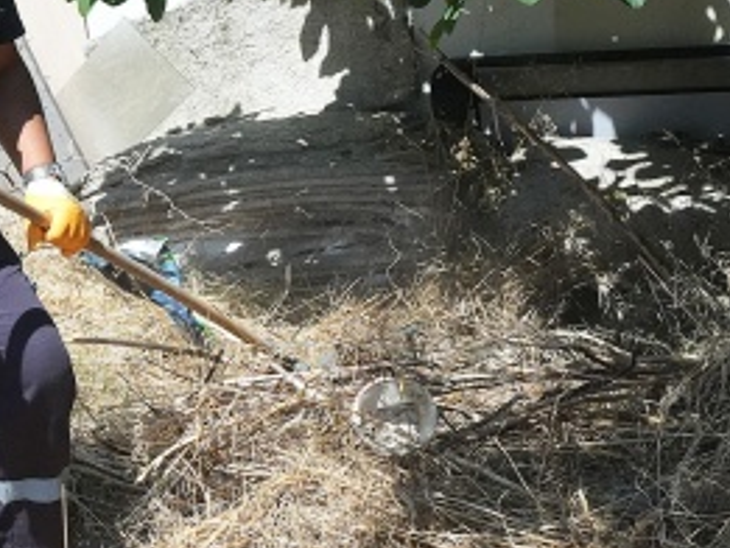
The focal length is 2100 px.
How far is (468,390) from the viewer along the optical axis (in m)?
4.87

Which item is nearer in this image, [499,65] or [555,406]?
[555,406]

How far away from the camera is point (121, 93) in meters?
7.53

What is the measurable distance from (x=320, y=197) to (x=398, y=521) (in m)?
2.21

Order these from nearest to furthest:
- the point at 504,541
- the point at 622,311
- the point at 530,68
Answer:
the point at 504,541 < the point at 622,311 < the point at 530,68

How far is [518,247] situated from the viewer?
19.5 feet

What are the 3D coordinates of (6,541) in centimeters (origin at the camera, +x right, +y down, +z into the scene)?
(-71, 53, 417)

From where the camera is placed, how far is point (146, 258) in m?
5.77

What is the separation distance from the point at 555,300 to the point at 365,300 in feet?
1.71

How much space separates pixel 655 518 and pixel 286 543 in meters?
0.74

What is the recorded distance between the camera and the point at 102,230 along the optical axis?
6.13 metres

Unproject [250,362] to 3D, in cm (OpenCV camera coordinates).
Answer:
(-27, 21, 493)

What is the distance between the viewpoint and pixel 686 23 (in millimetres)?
6879

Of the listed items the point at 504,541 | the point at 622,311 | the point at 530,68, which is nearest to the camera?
the point at 504,541

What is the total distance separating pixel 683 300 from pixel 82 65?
3.04 metres

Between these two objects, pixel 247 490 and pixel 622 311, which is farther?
pixel 622 311

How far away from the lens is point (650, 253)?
18.6 feet

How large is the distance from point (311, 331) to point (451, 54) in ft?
6.08

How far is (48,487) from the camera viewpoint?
4.11 meters

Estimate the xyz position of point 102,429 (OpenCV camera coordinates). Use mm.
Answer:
(-604, 357, 4824)

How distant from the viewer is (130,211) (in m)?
6.53

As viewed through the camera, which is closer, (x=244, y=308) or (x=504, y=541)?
(x=504, y=541)

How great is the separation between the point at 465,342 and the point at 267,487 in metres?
0.89
